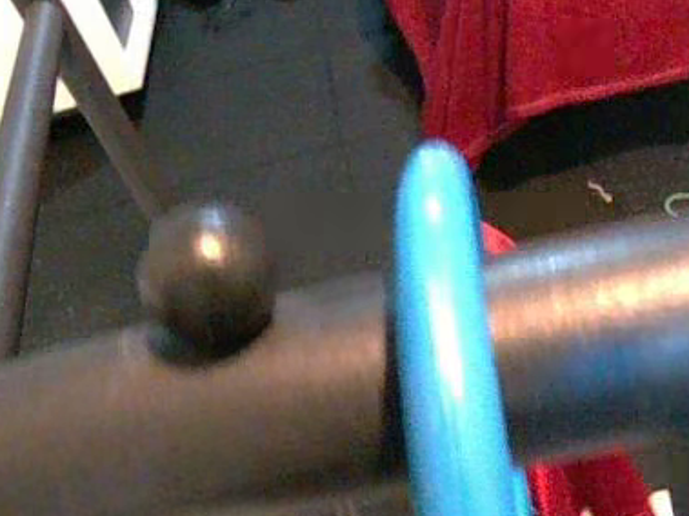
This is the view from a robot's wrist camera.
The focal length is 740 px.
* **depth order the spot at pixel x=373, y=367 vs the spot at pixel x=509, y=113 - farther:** the spot at pixel x=509, y=113
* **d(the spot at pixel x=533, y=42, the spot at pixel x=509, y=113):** 5 in
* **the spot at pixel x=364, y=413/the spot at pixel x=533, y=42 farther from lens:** the spot at pixel x=533, y=42
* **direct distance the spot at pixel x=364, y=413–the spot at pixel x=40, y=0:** 12 in
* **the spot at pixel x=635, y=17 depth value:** 45 in
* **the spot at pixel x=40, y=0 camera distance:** 12 in
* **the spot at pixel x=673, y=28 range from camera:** 45 in
